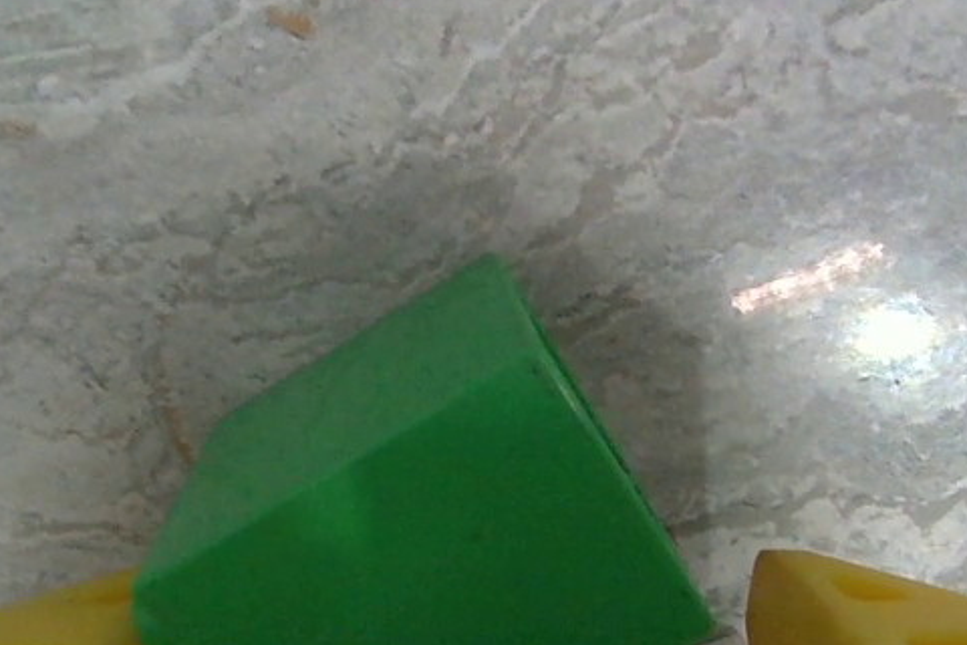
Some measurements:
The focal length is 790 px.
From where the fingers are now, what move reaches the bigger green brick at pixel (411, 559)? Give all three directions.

Left 6 mm, then up 23 mm, then back 18 mm.

